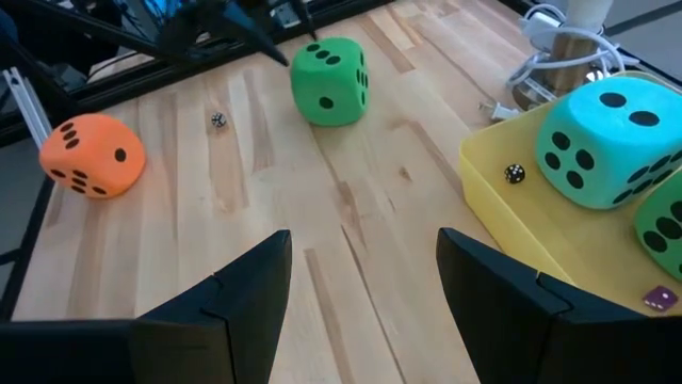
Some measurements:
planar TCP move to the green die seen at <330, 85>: 2 cm to the left / 3 cm up
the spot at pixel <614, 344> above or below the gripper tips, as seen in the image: below
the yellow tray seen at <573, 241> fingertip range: 27 cm
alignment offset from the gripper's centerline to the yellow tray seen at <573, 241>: 19 cm to the right / 9 cm down
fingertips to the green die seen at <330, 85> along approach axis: 30 cm
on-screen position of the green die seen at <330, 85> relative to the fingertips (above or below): above
